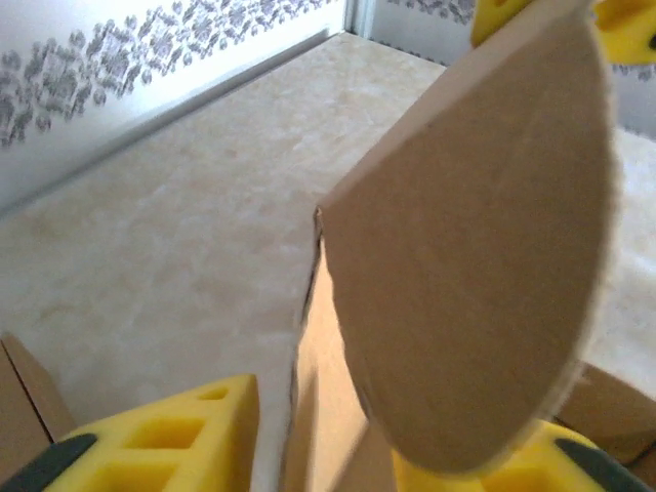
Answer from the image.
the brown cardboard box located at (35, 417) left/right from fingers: Left: 0.143 meters
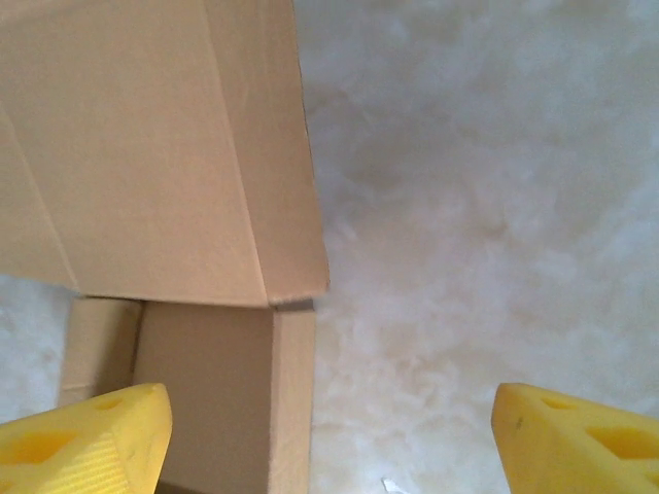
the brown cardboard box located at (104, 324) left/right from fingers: Left: 0.154 meters
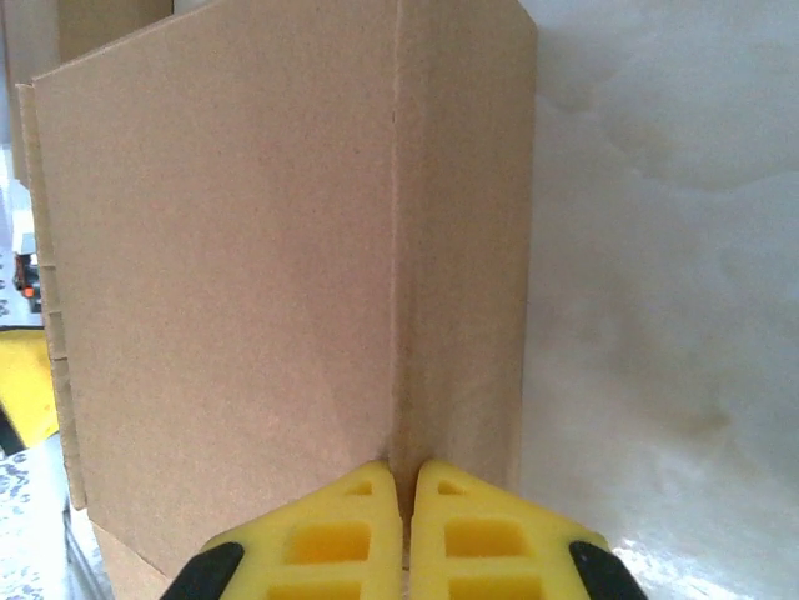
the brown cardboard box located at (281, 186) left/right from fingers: Left: 0.025 meters
